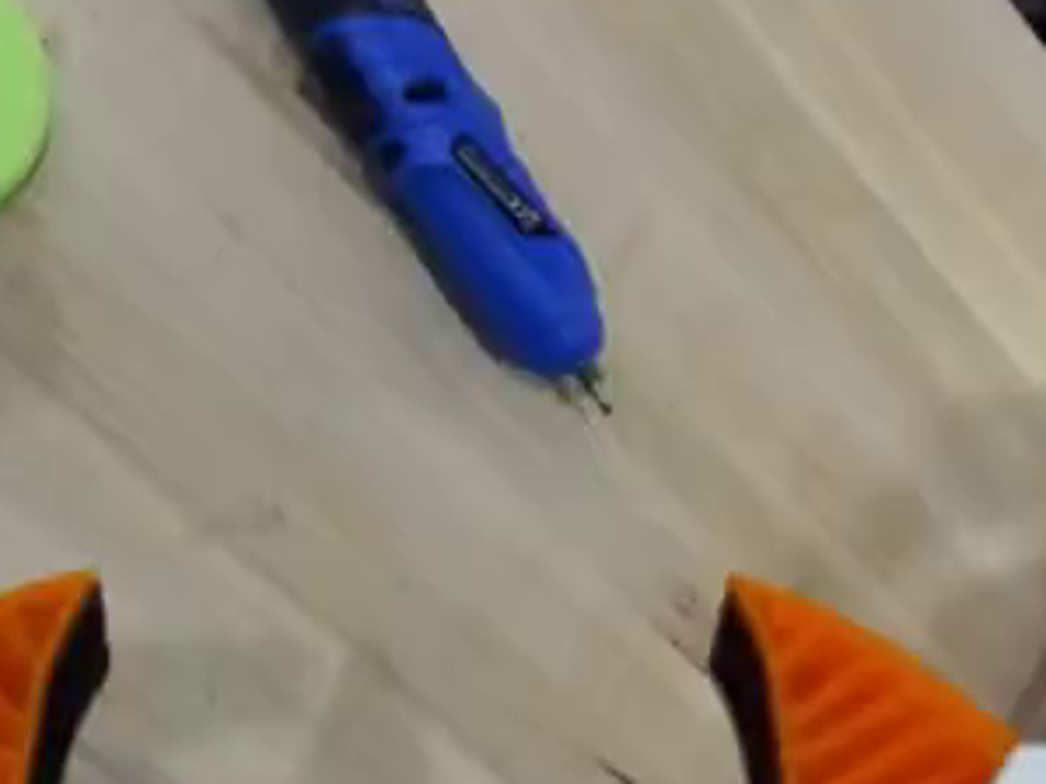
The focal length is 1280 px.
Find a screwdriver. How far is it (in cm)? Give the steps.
Pixel: (411, 110)
Opposite edges: (389, 203), (507, 127)
Size in the image = √((507 − 389)² + (203 − 127)²) = 140 px
True size ≈ 5.0 cm
Distance from the camera = focal length × true size / size in the image = 1280 × 5.0 / 140 = 45.7 cm
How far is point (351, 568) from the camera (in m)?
0.483
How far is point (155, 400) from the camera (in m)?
0.455
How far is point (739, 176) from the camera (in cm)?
54.6
